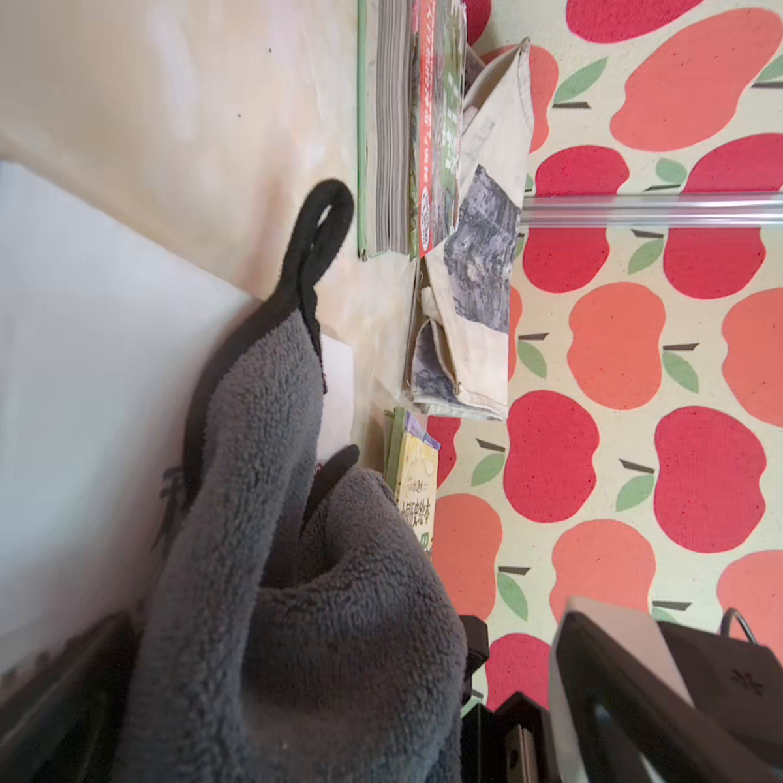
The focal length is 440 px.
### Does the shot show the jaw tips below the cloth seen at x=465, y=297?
Yes.

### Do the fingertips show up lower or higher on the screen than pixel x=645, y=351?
The fingertips are lower in the image.

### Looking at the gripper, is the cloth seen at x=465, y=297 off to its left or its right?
For the cloth seen at x=465, y=297, it's right.

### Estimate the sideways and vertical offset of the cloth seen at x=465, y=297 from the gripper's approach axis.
It's 135mm right and 54mm down.

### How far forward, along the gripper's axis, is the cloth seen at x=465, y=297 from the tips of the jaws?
Something like 420mm.

